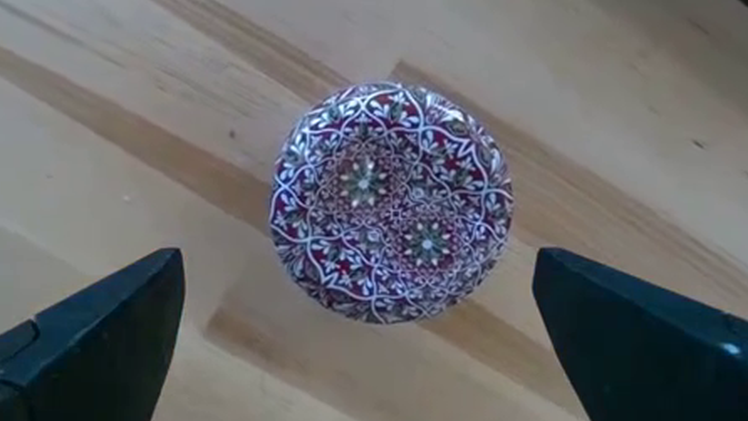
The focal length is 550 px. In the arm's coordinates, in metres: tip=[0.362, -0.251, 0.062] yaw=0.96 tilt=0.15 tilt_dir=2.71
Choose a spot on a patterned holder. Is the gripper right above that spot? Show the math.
Patterned holder: pixel (391, 200)
Where the gripper would land: (363, 224)
Error right in the image ≈ 0.006 m
Error up in the image ≈ 0.007 m
Image right, in the arm's axes = (cos(yaw), sin(yaw)) = (cos(0.96), sin(0.96)) = (0.574, 0.819)
Image up, in the arm's axes = (-sin(yaw), cos(yaw)) = (-0.819, 0.574)
Move = error right × image right + error up × image up = 0.006 × (0.574, 0.819) + 0.007 × (-0.819, 0.574) = (-0.002, 0.009) m
Goal = tip + move = (0.362, -0.251) + (-0.002, 0.009) = (0.360, -0.242) m
Length of the move = √((-0.002)² + 0.009²) = 0.009 m
Lined up (within 0.02 m)? 0.009 < 0.02, so yes
